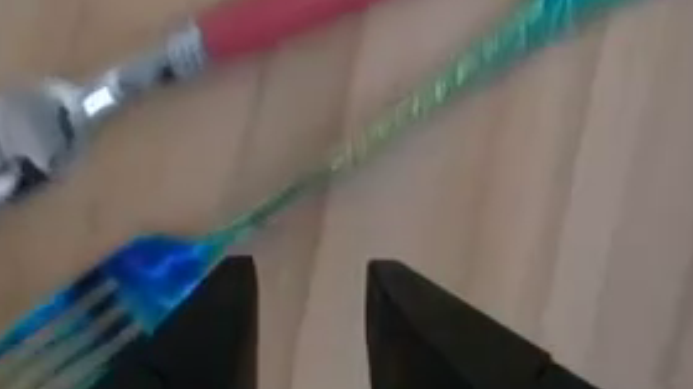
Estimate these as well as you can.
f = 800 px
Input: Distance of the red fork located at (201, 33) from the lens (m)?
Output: about 0.177 meters
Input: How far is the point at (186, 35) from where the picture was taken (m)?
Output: about 0.176 meters
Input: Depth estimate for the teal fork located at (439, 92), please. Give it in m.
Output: about 0.191 meters
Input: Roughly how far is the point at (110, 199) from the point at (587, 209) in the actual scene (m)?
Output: about 0.114 meters
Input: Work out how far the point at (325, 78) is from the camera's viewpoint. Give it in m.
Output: about 0.188 meters
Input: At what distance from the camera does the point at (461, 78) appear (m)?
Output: about 0.191 meters
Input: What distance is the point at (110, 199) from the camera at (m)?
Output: about 0.186 meters
